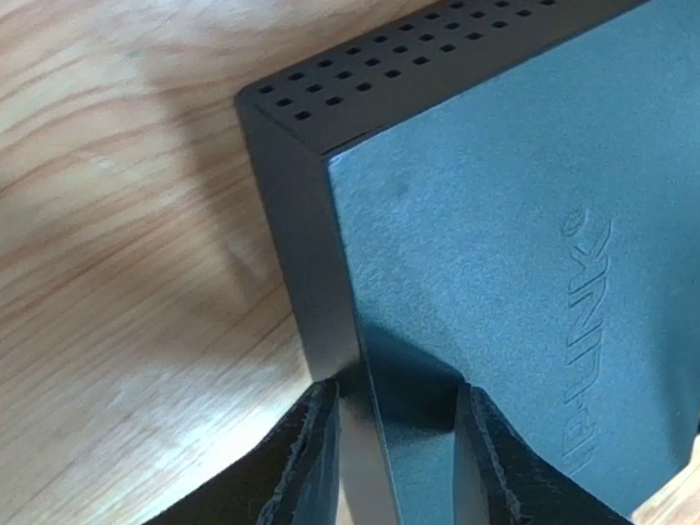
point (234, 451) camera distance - 15.8 cm
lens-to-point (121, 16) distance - 10.6 cm
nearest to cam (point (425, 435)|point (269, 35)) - point (269, 35)
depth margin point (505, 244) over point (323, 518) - 2.0 cm
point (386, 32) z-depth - 12.6 cm
